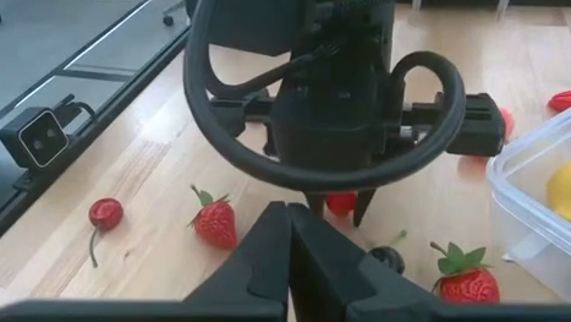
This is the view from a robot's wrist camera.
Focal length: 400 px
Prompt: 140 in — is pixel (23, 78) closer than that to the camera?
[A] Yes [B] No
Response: A

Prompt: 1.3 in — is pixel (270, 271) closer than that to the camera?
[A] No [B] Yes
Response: A

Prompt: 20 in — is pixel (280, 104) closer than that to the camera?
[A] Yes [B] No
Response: A

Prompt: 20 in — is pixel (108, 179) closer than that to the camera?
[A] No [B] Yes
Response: B

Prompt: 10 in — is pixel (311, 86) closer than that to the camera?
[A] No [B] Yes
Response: B

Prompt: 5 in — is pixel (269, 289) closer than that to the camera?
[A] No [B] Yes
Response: B

